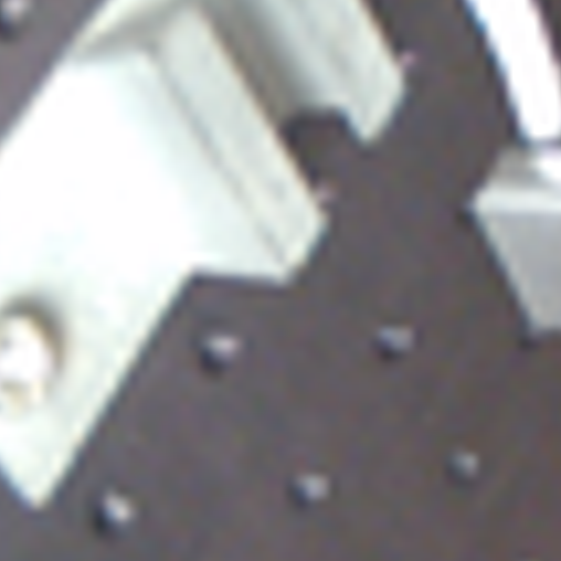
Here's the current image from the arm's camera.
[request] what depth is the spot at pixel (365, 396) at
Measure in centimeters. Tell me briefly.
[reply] Measured from the camera, the spot at pixel (365, 396) is 18.5 centimeters away.
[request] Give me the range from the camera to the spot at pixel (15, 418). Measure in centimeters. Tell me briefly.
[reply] In this image, the depth of the spot at pixel (15, 418) is roughly 14.6 centimeters.
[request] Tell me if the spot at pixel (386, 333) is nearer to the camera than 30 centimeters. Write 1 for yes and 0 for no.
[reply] 1
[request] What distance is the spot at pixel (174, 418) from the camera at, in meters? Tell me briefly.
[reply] The spot at pixel (174, 418) sits 0.164 meters from the camera.
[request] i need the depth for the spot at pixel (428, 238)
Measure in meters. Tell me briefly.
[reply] Relative to the camera, the spot at pixel (428, 238) sits at a depth of 0.192 meters.
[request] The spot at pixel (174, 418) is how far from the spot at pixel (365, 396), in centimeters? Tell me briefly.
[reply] distance from the spot at pixel (365, 396) to the spot at pixel (174, 418) is roughly 3.6 centimeters
